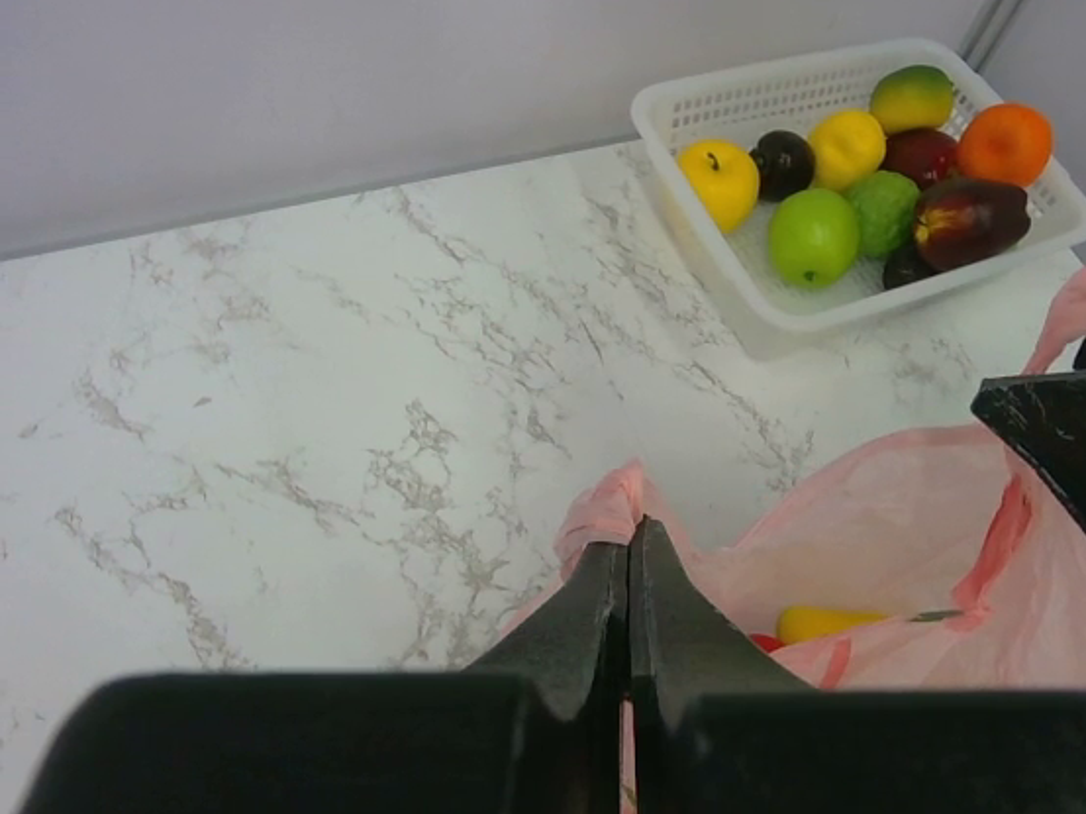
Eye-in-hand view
When the red fruit @ 922,153 is moved to the white basket @ 734,104, does it go right or left in the photo?
left
Relative to the photo, should the bag @ 930,524 be pushed down or up so it arrives at the white basket @ 734,104?
up
In the photo, is the bag @ 930,524 further right or further left than the white basket @ 734,104?
right
